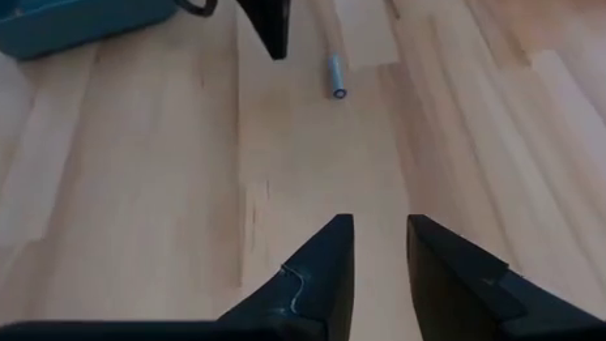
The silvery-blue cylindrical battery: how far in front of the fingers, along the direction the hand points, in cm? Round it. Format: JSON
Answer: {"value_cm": 26}
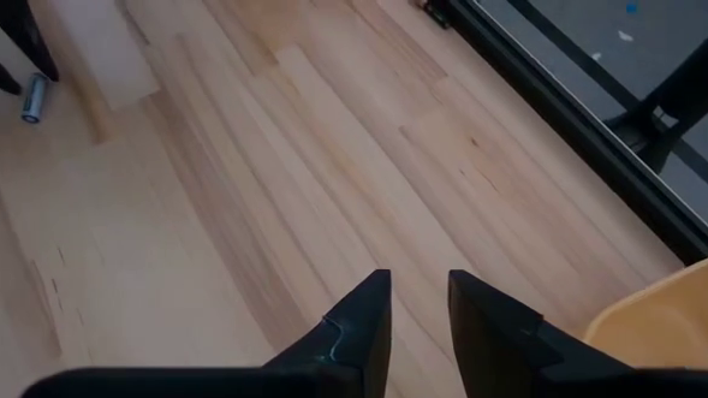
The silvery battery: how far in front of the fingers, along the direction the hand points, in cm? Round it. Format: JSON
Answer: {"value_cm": 24}
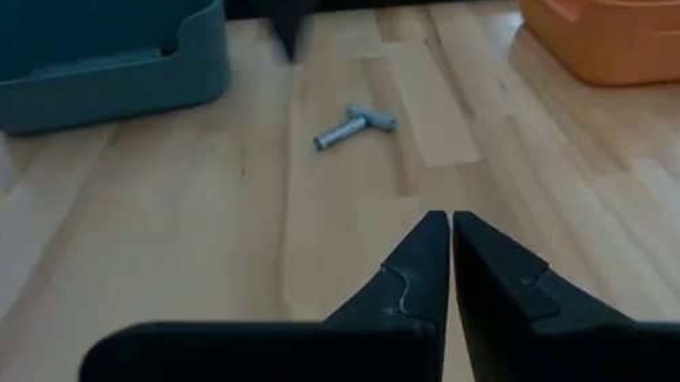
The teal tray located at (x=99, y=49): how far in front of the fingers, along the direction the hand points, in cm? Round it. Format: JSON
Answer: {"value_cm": 33}
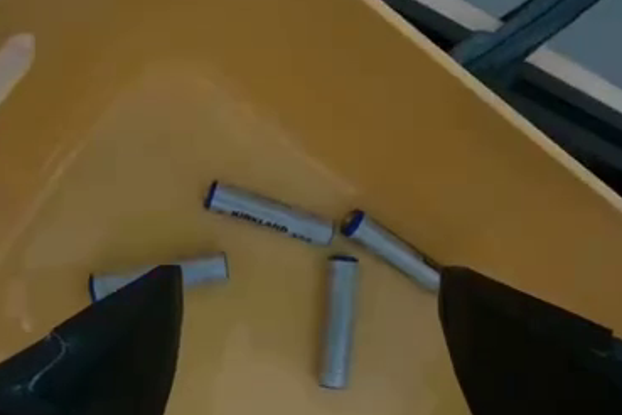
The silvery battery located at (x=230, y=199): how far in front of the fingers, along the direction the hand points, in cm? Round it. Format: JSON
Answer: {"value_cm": 7}
